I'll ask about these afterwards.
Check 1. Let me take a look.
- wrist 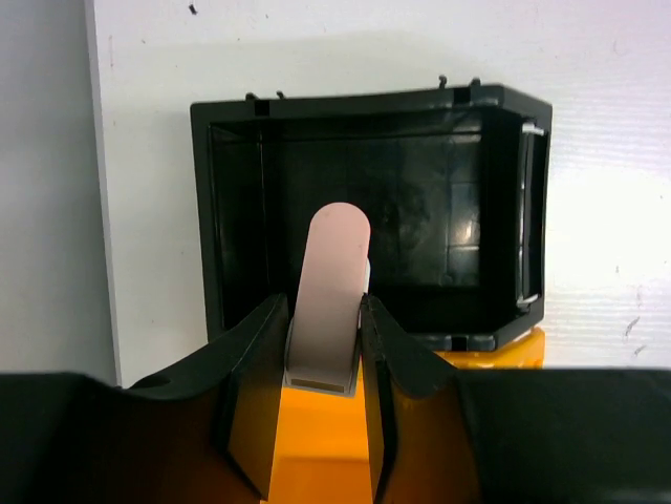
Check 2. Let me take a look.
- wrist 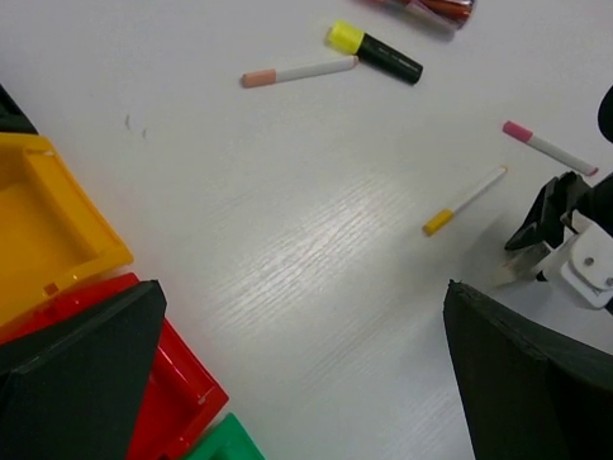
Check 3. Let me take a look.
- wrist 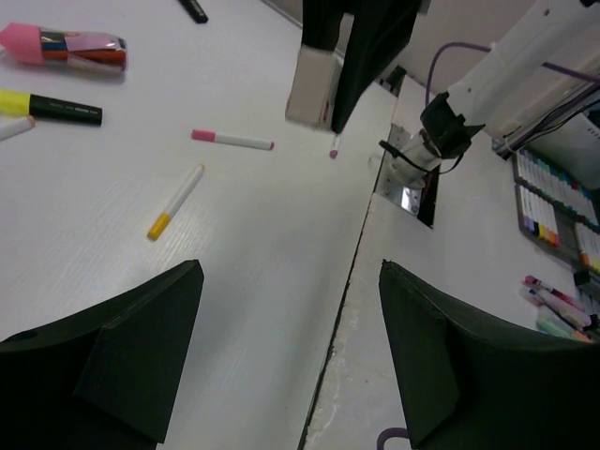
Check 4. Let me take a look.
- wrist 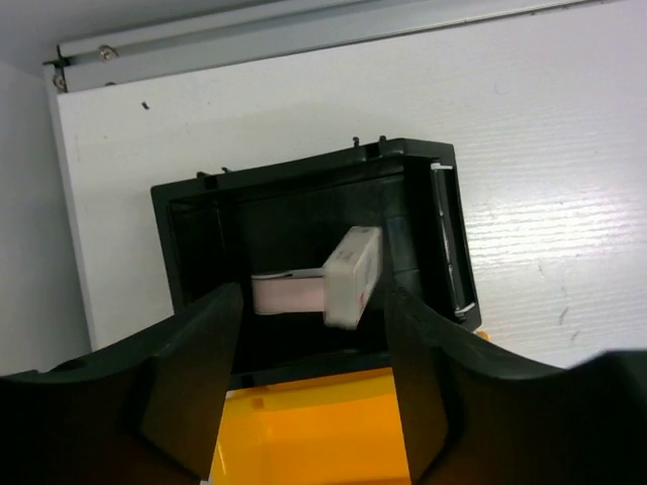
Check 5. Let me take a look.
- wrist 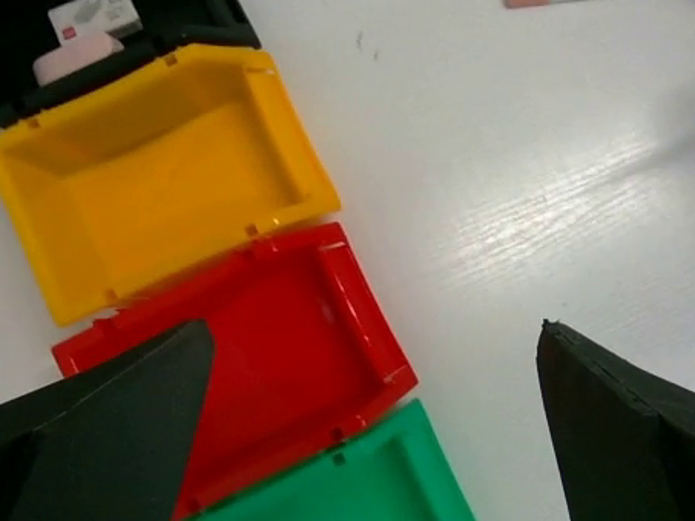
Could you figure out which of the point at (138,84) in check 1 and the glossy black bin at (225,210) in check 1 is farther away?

point at (138,84) in check 1

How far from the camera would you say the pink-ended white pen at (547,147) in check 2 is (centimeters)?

54.7

